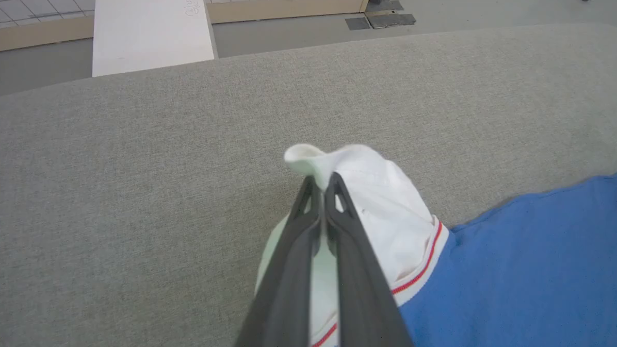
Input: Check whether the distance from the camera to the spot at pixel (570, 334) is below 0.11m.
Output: No.
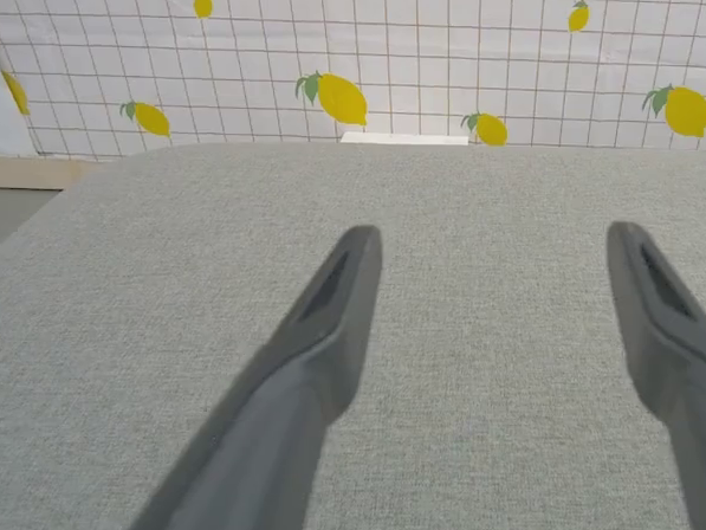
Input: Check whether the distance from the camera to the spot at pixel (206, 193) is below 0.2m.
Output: No.
